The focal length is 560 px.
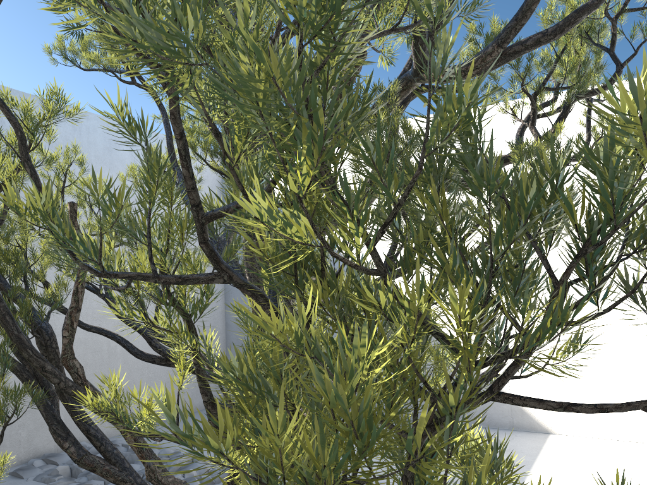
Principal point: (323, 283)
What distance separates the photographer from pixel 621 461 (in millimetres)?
3792

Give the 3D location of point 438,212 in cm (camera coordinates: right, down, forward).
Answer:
(6, -4, 30)

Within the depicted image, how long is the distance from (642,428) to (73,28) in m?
4.82

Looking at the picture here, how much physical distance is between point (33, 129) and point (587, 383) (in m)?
4.37

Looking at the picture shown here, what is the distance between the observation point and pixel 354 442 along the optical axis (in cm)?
24

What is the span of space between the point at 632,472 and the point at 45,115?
387cm

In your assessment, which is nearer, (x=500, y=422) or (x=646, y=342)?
(x=646, y=342)

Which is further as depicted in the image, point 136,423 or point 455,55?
point 136,423

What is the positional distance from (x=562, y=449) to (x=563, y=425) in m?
0.42

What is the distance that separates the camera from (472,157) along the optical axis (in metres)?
0.30

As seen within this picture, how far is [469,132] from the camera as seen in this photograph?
0.30 metres

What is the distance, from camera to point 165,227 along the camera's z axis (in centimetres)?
58

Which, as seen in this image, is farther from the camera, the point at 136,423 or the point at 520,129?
the point at 520,129

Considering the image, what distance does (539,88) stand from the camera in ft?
5.58

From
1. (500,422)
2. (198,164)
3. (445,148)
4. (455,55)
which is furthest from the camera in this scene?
(198,164)

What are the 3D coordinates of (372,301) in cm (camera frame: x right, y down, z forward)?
(3, 1, 31)

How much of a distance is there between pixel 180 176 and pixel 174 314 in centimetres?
163

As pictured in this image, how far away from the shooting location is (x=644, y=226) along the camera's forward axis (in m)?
0.32

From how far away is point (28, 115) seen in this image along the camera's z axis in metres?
1.12

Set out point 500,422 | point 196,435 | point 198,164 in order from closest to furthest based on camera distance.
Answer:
point 196,435 → point 500,422 → point 198,164

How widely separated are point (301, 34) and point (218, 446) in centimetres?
18

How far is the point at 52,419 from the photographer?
4.61 ft

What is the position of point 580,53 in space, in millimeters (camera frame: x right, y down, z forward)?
(844, -751, 1832)
